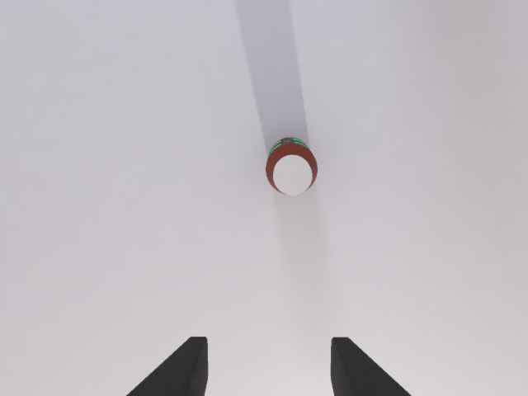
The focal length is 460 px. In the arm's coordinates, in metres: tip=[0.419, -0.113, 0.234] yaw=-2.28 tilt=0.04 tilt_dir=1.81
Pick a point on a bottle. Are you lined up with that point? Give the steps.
Bottle: pixel (291, 167)
Spot straight below the gripper: (277, 180)
Error right in the picture ≈ 0.011 m
Error up in the picture ≈ 0.011 m
Picture right, in the arm's axes = (cos(yaw), sin(yaw)) = (cos(-2.28), sin(-2.28)) = (-0.651, -0.759)
Picture up, in the arm's axes = (-sin(yaw), cos(yaw)) = (0.759, -0.651)
Move = error right * picture right + error up * picture up = 0.011 * (-0.651, -0.759) + 0.011 * (0.759, -0.651) = (0.001, -0.016) m
New position = tip + move = (0.419, -0.113) + (0.001, -0.016) = (0.420, -0.129) m
Length of the move = sqrt(0.001^2 + (-0.016)^2) = 0.016 m
Lined up (within 0.02 m)? 0.016 < 0.02, so yes
